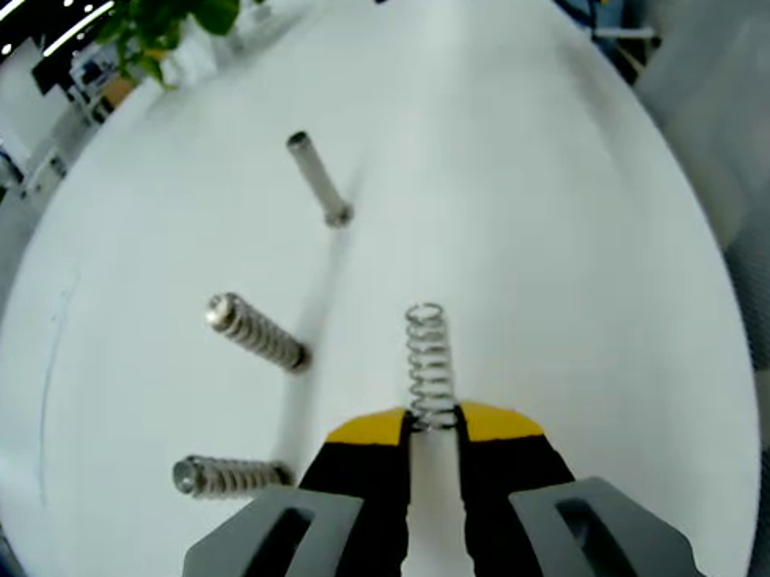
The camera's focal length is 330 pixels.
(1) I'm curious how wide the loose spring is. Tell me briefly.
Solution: Something like 0.7 inches.
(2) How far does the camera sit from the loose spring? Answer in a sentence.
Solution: It's roughly 5.1 inches from the lens.
